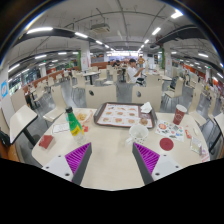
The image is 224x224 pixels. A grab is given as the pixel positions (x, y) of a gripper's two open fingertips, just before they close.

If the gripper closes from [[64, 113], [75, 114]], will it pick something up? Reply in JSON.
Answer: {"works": true}

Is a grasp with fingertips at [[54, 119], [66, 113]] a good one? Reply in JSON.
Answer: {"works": false, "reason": "finger_hits_object"}

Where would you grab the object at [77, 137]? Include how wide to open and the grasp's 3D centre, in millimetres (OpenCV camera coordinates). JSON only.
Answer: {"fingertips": [[61, 118], [79, 111]], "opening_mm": 85, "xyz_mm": [-176, 14, 334]}

